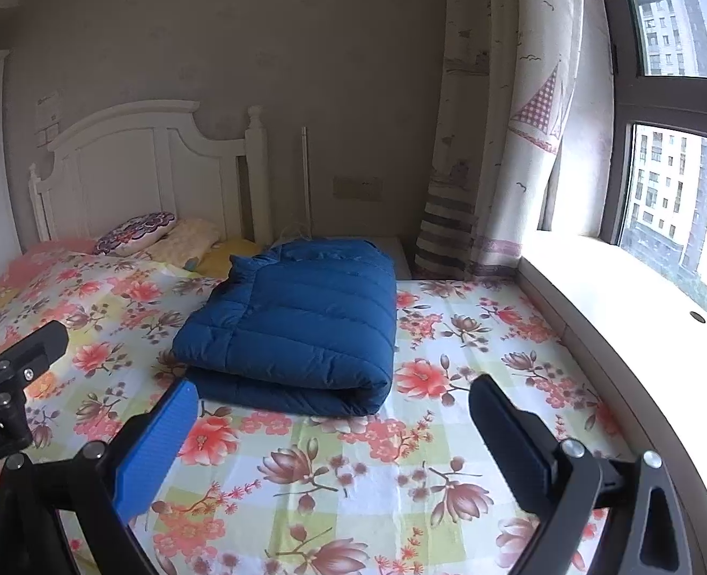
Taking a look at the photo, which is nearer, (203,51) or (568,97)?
(568,97)

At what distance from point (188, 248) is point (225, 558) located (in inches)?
43.21

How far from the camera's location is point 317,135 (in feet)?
3.911

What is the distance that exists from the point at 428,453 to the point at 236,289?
12.04 inches

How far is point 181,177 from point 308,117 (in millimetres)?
600

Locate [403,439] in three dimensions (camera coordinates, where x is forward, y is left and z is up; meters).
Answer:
(0.334, -0.056, -0.165)

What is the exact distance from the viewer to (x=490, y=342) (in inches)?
19.48

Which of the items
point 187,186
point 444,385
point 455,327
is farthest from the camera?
point 187,186

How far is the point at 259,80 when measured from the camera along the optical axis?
3.581ft

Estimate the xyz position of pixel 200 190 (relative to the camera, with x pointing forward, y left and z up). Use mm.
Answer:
(1258, 641, 413)

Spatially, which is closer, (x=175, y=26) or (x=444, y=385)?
(x=444, y=385)

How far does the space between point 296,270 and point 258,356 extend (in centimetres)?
16.7

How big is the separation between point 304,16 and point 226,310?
1.241m

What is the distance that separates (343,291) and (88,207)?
1657mm

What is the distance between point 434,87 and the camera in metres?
1.089

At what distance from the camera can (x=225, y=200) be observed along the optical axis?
1.279 meters

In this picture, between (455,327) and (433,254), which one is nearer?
(455,327)

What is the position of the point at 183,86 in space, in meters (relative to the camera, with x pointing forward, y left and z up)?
(1.084, 0.709, 0.857)

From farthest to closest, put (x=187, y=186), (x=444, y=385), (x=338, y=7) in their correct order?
1. (x=187, y=186)
2. (x=338, y=7)
3. (x=444, y=385)

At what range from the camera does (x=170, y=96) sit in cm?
109.9

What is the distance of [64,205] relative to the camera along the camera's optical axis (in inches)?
49.96

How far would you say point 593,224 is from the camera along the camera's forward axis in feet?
2.647

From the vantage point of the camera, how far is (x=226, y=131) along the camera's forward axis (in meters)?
1.179
